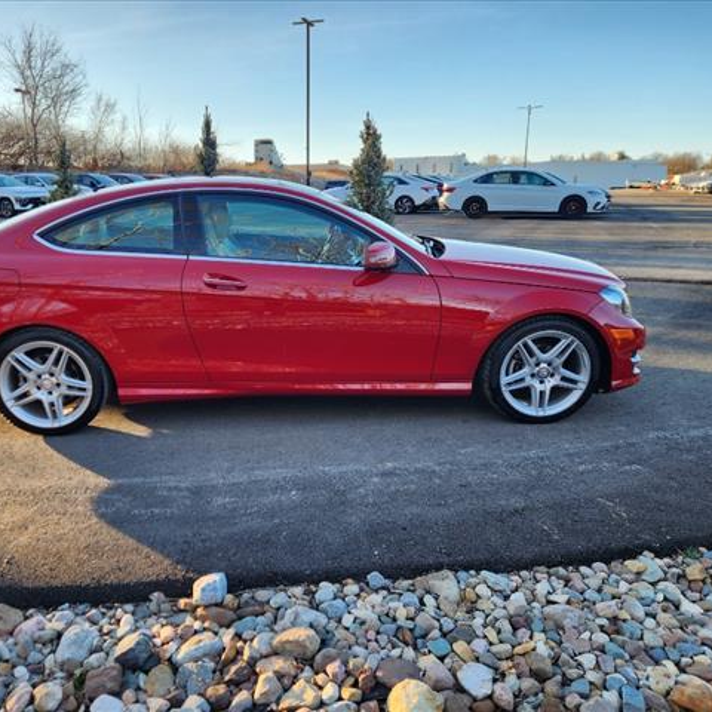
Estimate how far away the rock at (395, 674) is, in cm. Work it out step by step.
Edge pixels: (376, 672), (420, 672)
Real size ≈ 14.6 cm
Size in pixels = 420 − 376 = 44 px
Focal length ≈ 640 px
Distance = focal length × real size ÷ size in pixels = 640 × 14.6 ÷ 44 = 212.4 cm
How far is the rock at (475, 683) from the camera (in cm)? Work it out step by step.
Edge pixels: (456, 676), (493, 676)
Real size ≈ 12.1 cm
Size in pixels = 493 − 456 = 37 px
Distance = focal length × real size ÷ size in pixels = 640 × 12.1 ÷ 37 = 209.3 cm
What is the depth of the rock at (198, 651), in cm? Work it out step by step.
Edge pixels: (172, 657), (223, 645)
Real size ≈ 18.4 cm
Size in pixels = √((223 − 172)² + (657 − 645)²) = 52 px
Distance = focal length × real size ÷ size in pixels = 640 × 18.4 ÷ 52 = 226.5 cm
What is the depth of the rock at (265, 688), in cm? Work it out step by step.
Edge pixels: (267, 672), (267, 705)
Real size ≈ 10.4 cm
Size in pixels = 705 − 672 = 33 px
Distance = focal length × real size ÷ size in pixels = 640 × 10.4 ÷ 33 = 201.7 cm
